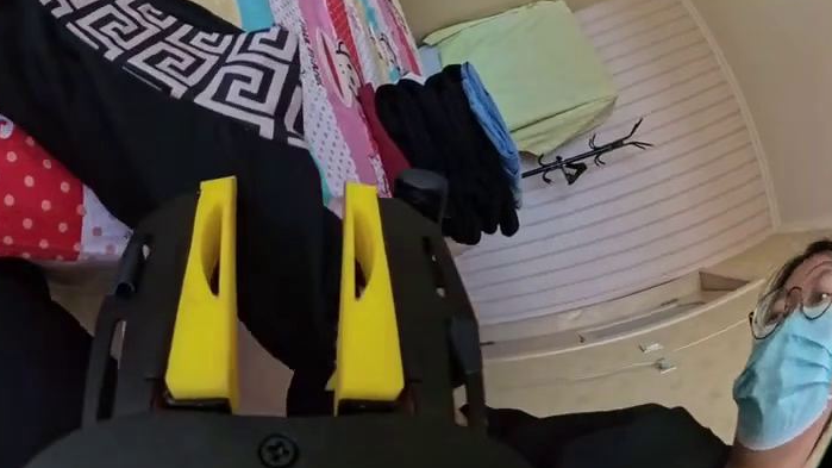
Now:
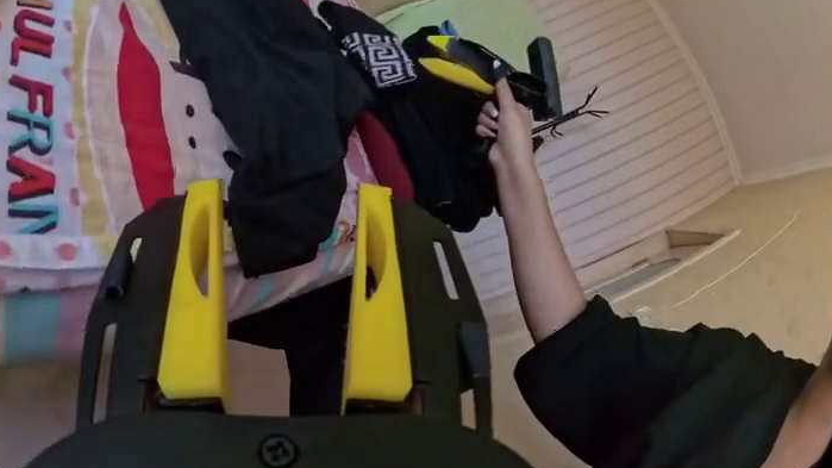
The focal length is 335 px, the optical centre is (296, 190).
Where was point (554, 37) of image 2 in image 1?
[604, 64]
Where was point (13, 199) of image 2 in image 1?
moved
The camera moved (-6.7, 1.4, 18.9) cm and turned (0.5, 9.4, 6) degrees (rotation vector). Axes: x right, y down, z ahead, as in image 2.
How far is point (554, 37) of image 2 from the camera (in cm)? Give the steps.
In image 1: (604, 64)
Lens distortion: too large to triangulate
Depth by eye ≈ 201.7 cm
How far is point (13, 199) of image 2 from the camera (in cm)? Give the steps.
In image 1: it moved, so can't triangulate
Depth by eye ≈ 9.1 cm
